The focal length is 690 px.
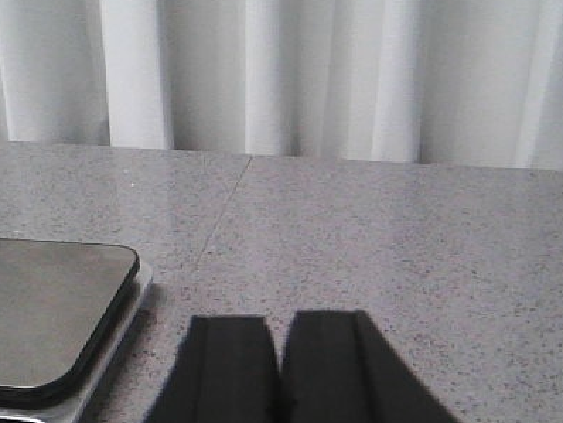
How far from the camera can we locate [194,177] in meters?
0.67

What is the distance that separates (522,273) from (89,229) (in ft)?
1.10

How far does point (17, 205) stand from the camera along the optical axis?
60.6 cm

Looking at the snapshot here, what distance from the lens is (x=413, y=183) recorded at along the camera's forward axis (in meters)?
0.66

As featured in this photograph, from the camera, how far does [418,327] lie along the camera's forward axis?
0.45m

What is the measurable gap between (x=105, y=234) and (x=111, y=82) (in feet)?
0.73

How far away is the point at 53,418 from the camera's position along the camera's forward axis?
1.117 feet

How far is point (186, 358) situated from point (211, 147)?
65.7 centimetres

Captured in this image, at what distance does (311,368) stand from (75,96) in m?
0.71

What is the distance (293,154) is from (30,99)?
288mm

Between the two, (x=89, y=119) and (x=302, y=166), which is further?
(x=89, y=119)

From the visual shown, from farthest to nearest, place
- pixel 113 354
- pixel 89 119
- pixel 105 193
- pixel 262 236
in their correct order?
pixel 89 119 > pixel 105 193 > pixel 262 236 > pixel 113 354

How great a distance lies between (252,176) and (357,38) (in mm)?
169

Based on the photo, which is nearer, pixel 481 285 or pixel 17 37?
pixel 481 285

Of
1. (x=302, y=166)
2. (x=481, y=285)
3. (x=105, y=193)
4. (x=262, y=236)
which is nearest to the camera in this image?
(x=481, y=285)

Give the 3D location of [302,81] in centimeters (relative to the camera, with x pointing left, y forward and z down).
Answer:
(-2.1, 70.3, -13.2)

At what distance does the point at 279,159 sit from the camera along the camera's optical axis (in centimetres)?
71.4

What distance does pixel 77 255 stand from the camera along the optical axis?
45.1 cm

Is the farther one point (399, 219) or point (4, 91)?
point (4, 91)

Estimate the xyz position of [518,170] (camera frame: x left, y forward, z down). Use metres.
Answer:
(-0.232, 0.690, -0.041)

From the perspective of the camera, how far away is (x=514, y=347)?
43.2 centimetres

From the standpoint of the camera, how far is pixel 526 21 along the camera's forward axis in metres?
0.66

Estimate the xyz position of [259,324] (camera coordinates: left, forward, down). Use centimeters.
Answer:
(0.3, 10.6, 1.7)
